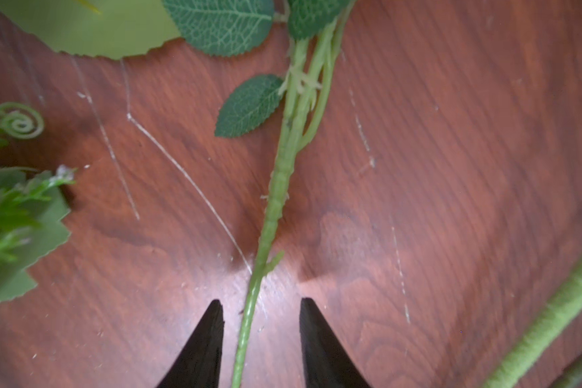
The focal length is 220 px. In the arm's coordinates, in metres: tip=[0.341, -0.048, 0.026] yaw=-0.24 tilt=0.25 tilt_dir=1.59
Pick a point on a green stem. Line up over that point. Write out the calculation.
Green stem: pixel (277, 196)
Where the gripper would land: (268, 287)
Gap right in the picture ≈ 0.004 m
Gap up in the picture ≈ 0.044 m
Picture right, in the arm's axes = (cos(yaw), sin(yaw)) = (cos(-0.24), sin(-0.24)) = (0.971, -0.238)
Picture up, in the arm's axes = (-sin(yaw), cos(yaw)) = (0.238, 0.971)
Move = gap right * picture right + gap up * picture up = 0.004 * (0.971, -0.238) + 0.044 * (0.238, 0.971) = (0.014, 0.042) m
Goal = tip + move = (0.341, -0.048) + (0.014, 0.042) = (0.355, -0.006) m
Distance to move = sqrt(0.014^2 + 0.042^2) = 0.044 m
Lined up before moving (within 0.02 m)? 0.044 >= 0.02, so no
